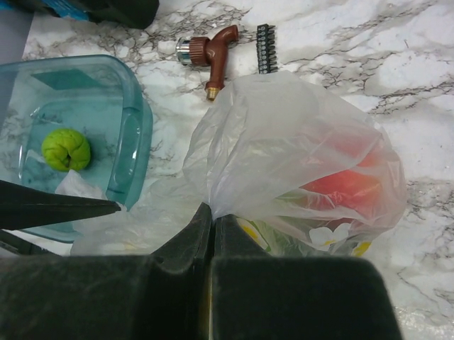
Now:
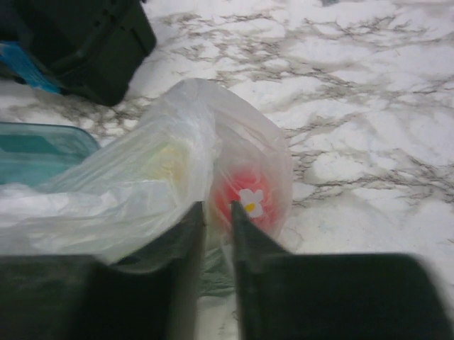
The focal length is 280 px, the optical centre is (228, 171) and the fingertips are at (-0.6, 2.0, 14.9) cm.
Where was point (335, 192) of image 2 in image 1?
[406, 103]
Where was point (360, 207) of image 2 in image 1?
[440, 120]
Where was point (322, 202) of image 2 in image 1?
[387, 118]
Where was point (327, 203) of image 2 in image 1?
[394, 118]
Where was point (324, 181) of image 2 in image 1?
[392, 91]
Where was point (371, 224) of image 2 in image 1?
[453, 140]
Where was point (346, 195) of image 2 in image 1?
[421, 105]
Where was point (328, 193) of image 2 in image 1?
[397, 106]
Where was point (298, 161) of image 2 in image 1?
[358, 69]
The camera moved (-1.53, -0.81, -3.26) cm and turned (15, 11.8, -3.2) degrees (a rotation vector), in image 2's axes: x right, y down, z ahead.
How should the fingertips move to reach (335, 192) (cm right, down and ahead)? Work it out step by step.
Match in image 1: (406, 103)
Lens distortion: small
With the camera's turn undone = (406, 103) rotated by (-15, -11.8, 3.2) degrees = (332, 188)
Disparity in y = 188 - 192 = -4 px, too small to triangulate
Depth ~ 36.6 cm
Right of the camera = (x - centre x) * depth / focal length = (335 - 228) * 36.6 / 280 = 14.0 cm
Down from the camera = (y - centre y) * depth / focal length = (192 - 171) * 36.6 / 280 = 2.7 cm
Offset = (right, down, depth) - fingertips = (14.0, 2.7, 36.6) - (-0.6, 2.0, 14.9) = (14.6, 0.7, 21.7) cm
If I closed now, would that point be between the fingertips? no
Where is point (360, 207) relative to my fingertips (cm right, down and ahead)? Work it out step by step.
Match in image 1: (440, 120)
Lens distortion: small
With the camera's turn undone = (440, 120) rotated by (-15, -11.8, 3.2) degrees = (360, 205)
Disparity in y = 205 - 207 = -2 px, too small to triangulate
Depth ~ 35.2 cm
Right of the camera = (x - centre x) * depth / focal length = (360 - 228) * 35.2 / 280 = 16.6 cm
Down from the camera = (y - centre y) * depth / focal length = (207 - 171) * 35.2 / 280 = 4.5 cm
Offset = (right, down, depth) - fingertips = (16.6, 4.5, 35.2) - (-0.6, 2.0, 14.9) = (17.2, 2.5, 20.3) cm
If I closed now, would that point be between the fingertips? no
